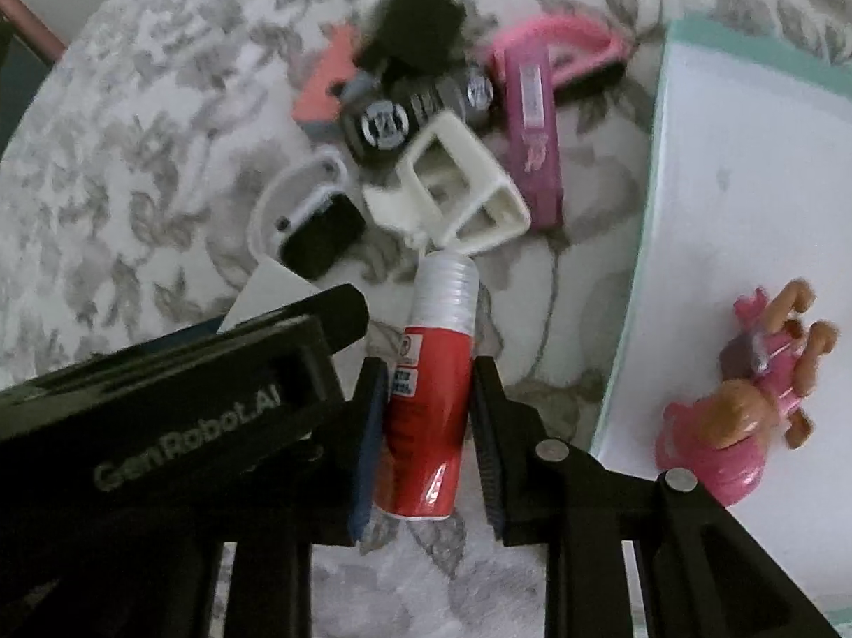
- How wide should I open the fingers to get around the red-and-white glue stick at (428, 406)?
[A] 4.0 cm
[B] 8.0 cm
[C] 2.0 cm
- C
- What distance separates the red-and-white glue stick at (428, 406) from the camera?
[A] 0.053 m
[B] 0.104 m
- B
